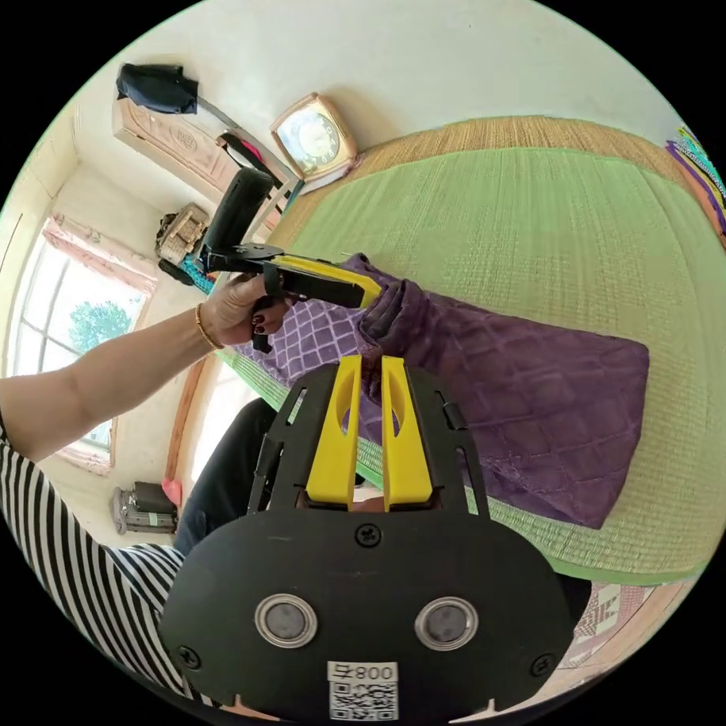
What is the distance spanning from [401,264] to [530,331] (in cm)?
20.5

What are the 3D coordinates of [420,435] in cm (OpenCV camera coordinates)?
(2.1, 2.6, 7.7)

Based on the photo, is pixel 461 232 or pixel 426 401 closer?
pixel 426 401

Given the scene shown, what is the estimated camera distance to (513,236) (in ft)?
0.70

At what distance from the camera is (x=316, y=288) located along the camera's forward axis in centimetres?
17.8

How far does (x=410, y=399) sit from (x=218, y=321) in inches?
8.32

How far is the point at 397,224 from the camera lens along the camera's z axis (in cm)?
34.0

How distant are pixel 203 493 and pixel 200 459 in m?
1.86

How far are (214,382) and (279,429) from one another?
6.827ft

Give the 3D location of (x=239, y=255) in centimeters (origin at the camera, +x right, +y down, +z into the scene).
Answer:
(-11.1, -9.6, 16.9)

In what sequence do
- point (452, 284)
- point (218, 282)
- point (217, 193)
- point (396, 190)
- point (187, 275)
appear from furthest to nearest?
1. point (187, 275)
2. point (217, 193)
3. point (218, 282)
4. point (396, 190)
5. point (452, 284)

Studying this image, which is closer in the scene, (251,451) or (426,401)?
(426,401)

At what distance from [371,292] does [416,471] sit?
14.8 cm

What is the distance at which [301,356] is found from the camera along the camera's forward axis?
0.31m

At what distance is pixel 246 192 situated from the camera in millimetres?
145

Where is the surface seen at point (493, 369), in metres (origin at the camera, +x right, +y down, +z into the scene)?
(0.104, 0.005, 0.160)

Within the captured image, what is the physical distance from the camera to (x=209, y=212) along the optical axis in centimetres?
122.4

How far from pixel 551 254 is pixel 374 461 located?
0.30 meters

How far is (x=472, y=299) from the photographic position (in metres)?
0.22

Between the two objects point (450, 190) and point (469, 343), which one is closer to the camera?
point (469, 343)

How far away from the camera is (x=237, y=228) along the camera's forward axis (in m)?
0.17

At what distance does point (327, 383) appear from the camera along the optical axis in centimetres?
9.7

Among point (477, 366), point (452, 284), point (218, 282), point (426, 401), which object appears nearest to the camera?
point (426, 401)
